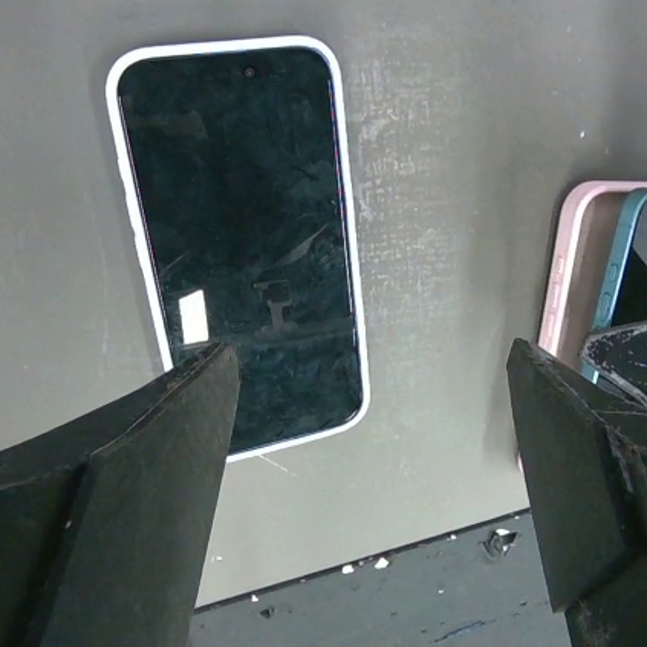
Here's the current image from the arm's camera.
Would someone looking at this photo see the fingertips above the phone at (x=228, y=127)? no
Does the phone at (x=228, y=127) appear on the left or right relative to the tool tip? left
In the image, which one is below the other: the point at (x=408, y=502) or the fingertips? the point at (x=408, y=502)
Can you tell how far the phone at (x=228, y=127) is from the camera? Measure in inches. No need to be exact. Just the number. 8
